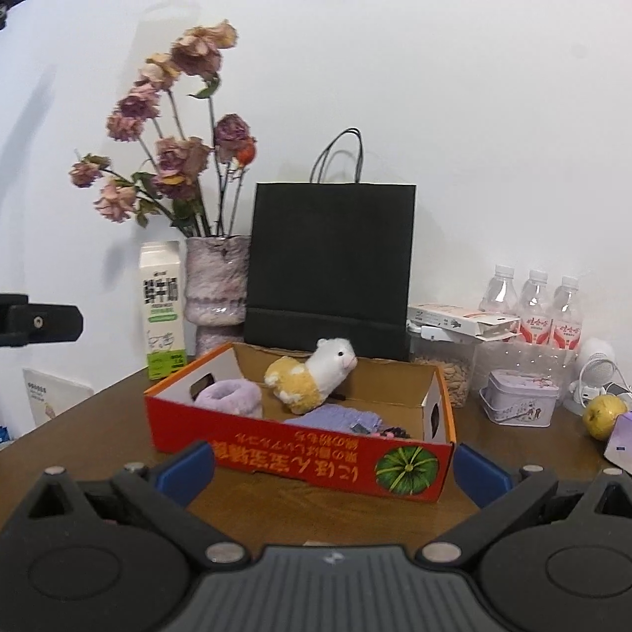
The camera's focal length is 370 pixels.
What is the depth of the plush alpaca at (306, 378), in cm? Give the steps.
Real size ≈ 12.1 cm
Endpoints: (274, 394), (355, 356)
Size in the image = √((355 − 274)² + (394 − 356)²) = 89 px
Depth = focal length × real size / size in the image = 370 × 12.1 / 89 = 50.3 cm
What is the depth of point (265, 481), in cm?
36.3
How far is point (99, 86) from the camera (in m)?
0.617
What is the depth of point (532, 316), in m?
0.542
